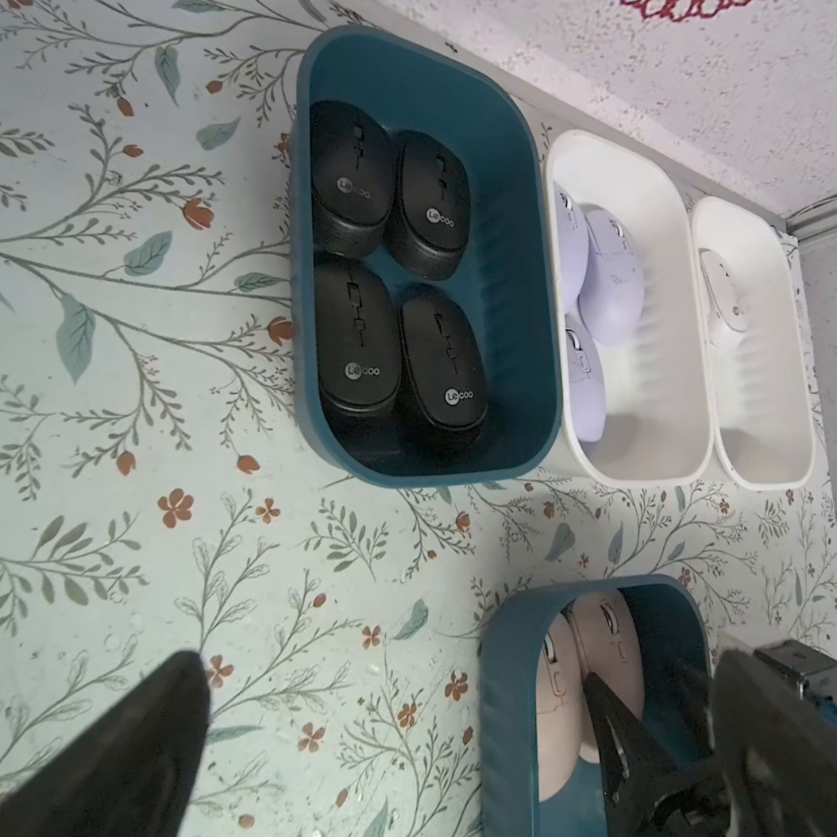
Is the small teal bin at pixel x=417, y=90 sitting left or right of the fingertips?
left
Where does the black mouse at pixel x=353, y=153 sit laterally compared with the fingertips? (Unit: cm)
left by 7.1cm
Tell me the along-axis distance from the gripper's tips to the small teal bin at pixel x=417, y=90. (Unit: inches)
approximately 12.9in
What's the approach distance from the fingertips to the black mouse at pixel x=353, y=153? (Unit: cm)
approximately 29.2cm
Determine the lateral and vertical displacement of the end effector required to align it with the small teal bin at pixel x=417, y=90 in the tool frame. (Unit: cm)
left by 3.3cm, then up by 8.7cm
